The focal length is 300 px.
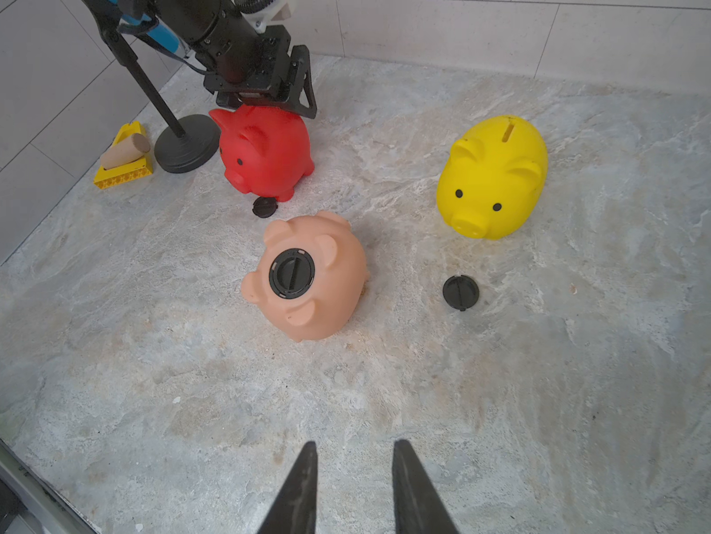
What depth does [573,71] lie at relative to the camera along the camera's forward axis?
444mm

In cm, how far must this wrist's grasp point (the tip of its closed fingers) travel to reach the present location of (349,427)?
21.6

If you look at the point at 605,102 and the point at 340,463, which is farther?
the point at 605,102

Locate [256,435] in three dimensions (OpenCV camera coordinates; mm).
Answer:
(-101, 161, 298)

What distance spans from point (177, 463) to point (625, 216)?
21.41 inches

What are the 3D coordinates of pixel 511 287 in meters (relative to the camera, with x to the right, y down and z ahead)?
(0.169, 0.022, 0.325)

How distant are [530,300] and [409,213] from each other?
0.168 m

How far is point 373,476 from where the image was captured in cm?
26.6

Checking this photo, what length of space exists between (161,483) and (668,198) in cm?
61.5

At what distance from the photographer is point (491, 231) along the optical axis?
0.305 meters

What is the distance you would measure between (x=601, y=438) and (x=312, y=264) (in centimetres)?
28.8

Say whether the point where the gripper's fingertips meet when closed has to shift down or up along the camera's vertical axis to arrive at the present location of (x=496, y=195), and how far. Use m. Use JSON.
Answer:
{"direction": "up", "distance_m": 0.116}

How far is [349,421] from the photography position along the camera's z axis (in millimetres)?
290

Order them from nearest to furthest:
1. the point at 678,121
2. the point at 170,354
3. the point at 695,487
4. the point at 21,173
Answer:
the point at 695,487
the point at 170,354
the point at 678,121
the point at 21,173

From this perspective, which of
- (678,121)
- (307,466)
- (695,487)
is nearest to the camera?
(307,466)

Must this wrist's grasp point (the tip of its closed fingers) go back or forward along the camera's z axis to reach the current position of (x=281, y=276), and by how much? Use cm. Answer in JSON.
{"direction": "forward", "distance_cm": 17.9}

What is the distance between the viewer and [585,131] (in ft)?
1.321

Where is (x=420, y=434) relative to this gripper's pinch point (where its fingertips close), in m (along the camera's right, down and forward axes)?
(0.061, 0.092, 0.183)

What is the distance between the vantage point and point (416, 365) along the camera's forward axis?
11.97 inches

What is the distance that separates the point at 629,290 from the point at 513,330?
122mm

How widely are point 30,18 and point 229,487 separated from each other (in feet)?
2.472

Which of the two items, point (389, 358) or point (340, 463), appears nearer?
point (340, 463)

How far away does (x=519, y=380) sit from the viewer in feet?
0.927

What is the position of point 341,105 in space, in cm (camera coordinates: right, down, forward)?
(-2.3, -24.7, 51.0)

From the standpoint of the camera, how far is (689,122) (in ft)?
1.257

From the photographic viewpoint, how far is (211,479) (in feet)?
0.940

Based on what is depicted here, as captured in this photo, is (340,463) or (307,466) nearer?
(307,466)
